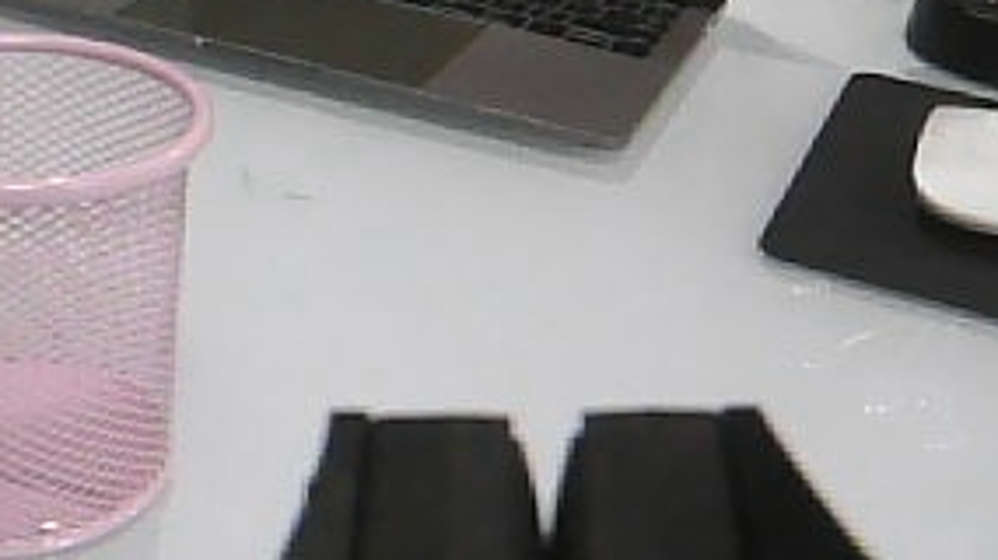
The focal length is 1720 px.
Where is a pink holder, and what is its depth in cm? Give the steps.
Pixel: (26, 358)
Edge pixels: (7, 36), (7, 554)
Apparent size = 554 − 36 = 518 px
Real size ≈ 12.7 cm
Distance = focal length × real size ÷ apparent size = 1720 × 12.7 ÷ 518 = 42.2 cm
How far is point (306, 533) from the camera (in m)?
0.10
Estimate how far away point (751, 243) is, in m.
0.60
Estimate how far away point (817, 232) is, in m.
0.61
